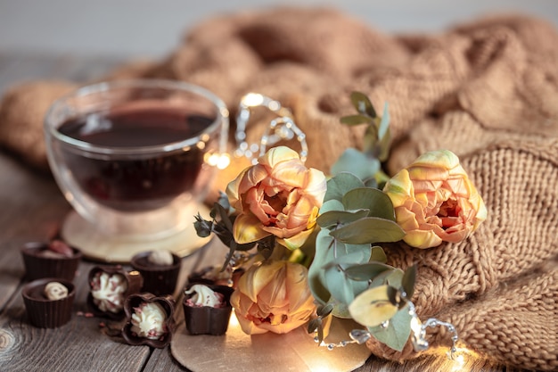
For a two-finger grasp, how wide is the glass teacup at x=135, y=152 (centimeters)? 9.9
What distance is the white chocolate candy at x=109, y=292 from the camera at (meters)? 0.561
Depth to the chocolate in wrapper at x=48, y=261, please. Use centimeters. 58.9
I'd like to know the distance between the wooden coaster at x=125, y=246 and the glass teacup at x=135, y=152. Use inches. 2.2
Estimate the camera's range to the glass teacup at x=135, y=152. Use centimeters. 60.8
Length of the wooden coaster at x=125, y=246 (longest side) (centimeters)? 8.0
